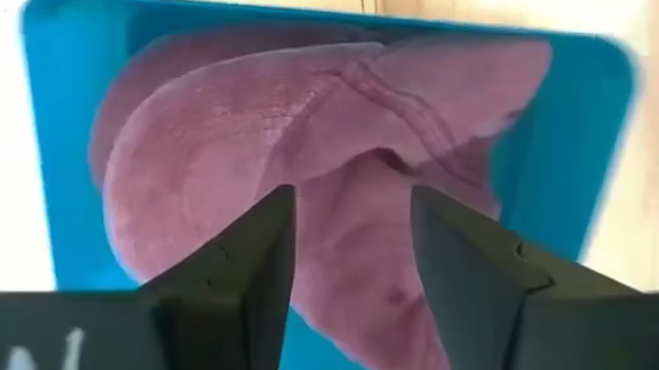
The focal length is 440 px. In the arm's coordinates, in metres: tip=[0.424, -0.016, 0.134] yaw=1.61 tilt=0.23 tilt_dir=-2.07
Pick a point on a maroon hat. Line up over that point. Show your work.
Maroon hat: pixel (326, 113)
Going straight down, the gripper lands at: (378, 130)
Error right in the image ≈ -0.023 m
Error up in the image ≈ 0.007 m
Image right, in the arm's axes = (cos(yaw), sin(yaw)) = (cos(1.61), sin(1.61)) = (-0.039, 0.999)
Image up, in the arm's axes = (-sin(yaw), cos(yaw)) = (-0.999, -0.039)
Move = error right × image right + error up × image up = -0.023 × (-0.039, 0.999) + 0.007 × (-0.999, -0.039) = (-0.006, -0.023) m
Goal = tip + move = (0.424, -0.016) + (-0.006, -0.023) = (0.418, -0.039) m
Distance to move = √((-0.006)² + (-0.023)²) = 0.024 m
Lined up before moving (within 0.02 m)? 0.024 ≥ 0.02, so no
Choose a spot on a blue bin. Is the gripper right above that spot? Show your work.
Blue bin: pixel (68, 86)
Going straight down, the gripper lands at: (378, 130)
Error right in the image ≈ -0.160 m
Error up in the image ≈ 0.015 m
Image right, in the arm's axes = (cos(yaw), sin(yaw)) = (cos(1.61), sin(1.61)) = (-0.039, 0.999)
Image up, in the arm's axes = (-sin(yaw), cos(yaw)) = (-0.999, -0.039)
Move = error right × image right + error up × image up = -0.160 × (-0.039, 0.999) + 0.015 × (-0.999, -0.039) = (-0.009, -0.160) m
Goal = tip + move = (0.424, -0.016) + (-0.009, -0.160) = (0.415, -0.176) m
Distance to move = √((-0.009)² + (-0.160)²) = 0.160 m
Lined up (within 0.02 m)? 0.160 ≥ 0.02, so no
